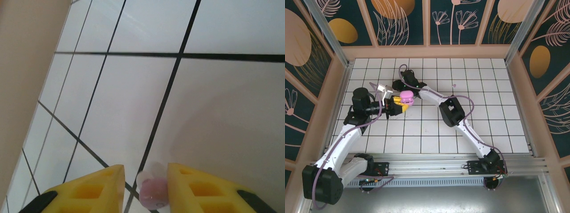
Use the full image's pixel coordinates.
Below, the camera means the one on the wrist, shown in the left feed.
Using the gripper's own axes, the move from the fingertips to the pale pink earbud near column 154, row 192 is 0.004 m right, 0.013 m down and 0.002 m back.
